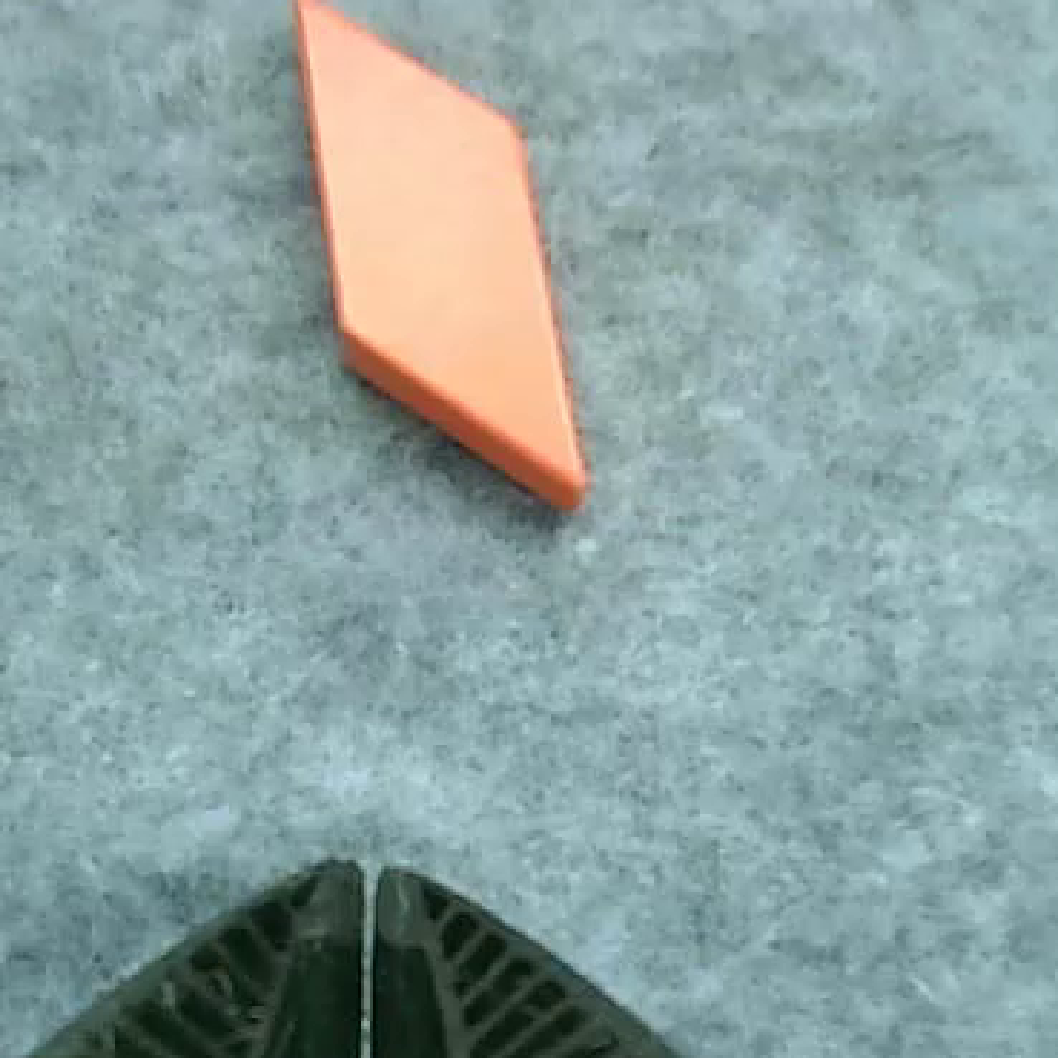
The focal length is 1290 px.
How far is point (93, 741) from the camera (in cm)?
14.9
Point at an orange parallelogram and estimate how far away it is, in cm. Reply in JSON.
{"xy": [437, 239], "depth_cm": 15.6}
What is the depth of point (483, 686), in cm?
14.9
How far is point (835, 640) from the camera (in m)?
0.150
